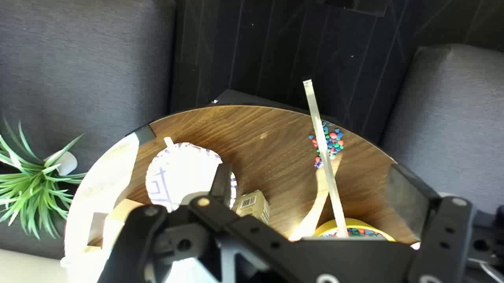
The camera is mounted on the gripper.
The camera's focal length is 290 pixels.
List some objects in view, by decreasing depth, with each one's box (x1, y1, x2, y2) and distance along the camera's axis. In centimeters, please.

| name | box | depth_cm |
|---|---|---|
| gray chair | [0, 0, 176, 258] | 111.5 |
| green potted plant | [0, 118, 85, 239] | 108.2 |
| gray chair | [382, 44, 504, 213] | 101.0 |
| white paper plate | [146, 143, 237, 212] | 49.2 |
| yellow bowl | [313, 218, 396, 242] | 47.7 |

